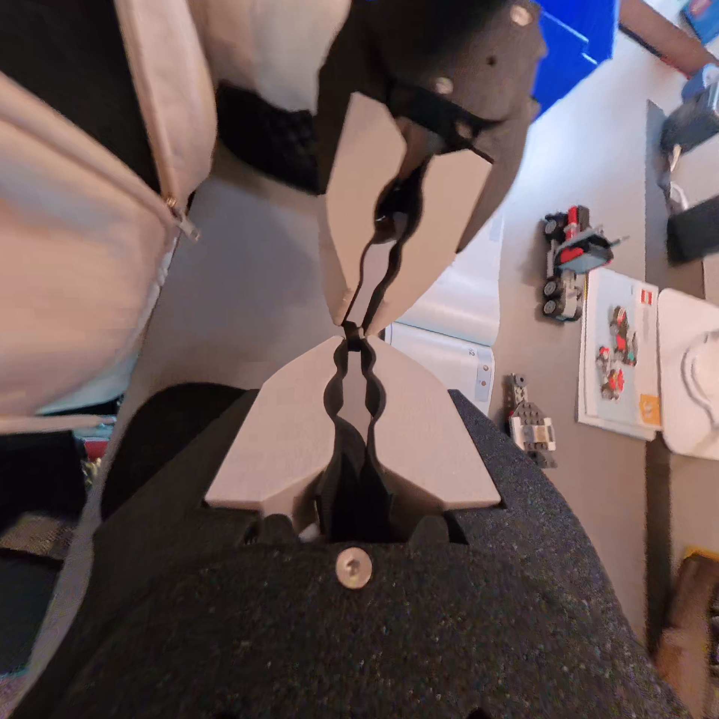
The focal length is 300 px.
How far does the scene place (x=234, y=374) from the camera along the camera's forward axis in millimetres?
251

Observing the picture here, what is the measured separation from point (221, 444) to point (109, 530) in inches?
7.68

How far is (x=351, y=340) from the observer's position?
14.0cm

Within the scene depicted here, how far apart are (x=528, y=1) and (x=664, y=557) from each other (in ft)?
1.781

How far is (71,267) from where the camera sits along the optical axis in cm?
12.7

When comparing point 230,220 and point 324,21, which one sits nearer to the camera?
point 324,21

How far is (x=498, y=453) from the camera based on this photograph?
2.95 inches

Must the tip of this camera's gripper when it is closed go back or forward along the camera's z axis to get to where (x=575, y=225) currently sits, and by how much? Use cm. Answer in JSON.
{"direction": "forward", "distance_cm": 19.9}

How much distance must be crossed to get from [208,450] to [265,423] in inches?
0.59

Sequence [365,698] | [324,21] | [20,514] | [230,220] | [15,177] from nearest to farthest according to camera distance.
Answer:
[365,698] < [15,177] < [324,21] < [230,220] < [20,514]

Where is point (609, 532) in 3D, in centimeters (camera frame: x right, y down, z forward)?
(28.5, 19.7, 34.4)

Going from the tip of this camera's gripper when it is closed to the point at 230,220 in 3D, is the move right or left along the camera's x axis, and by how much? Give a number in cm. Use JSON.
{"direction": "left", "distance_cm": 11.3}

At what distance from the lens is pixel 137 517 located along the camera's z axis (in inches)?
2.37

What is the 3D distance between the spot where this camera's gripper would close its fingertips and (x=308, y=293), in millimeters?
152

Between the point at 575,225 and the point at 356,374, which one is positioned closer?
the point at 356,374

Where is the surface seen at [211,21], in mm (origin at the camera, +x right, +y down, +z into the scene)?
(-97, -221, 197)

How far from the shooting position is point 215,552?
55 millimetres

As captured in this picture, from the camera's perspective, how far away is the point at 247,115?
26.4cm

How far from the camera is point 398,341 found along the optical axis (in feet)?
0.979

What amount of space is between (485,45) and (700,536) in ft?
1.927

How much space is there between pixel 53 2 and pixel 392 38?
136mm

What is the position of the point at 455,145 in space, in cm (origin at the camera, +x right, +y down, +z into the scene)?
(4.2, -9.3, 13.1)

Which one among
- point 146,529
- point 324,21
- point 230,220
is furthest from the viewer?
point 230,220

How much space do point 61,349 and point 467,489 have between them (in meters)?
0.171

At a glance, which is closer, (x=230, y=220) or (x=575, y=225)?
(x=230, y=220)

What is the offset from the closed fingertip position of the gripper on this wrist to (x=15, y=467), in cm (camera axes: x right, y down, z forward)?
(-32.1, 11.0, 13.8)

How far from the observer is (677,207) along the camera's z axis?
47.5cm
